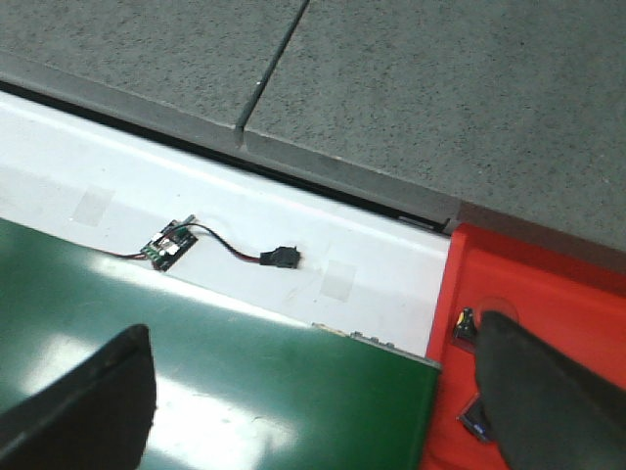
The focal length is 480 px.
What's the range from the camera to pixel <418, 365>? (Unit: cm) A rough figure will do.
39
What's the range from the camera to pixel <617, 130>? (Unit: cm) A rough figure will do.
48
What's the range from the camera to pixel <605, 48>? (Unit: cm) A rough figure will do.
53
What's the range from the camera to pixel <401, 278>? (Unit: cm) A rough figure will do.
50
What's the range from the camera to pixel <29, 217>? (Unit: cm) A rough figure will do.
51
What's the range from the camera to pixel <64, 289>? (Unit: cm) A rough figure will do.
41
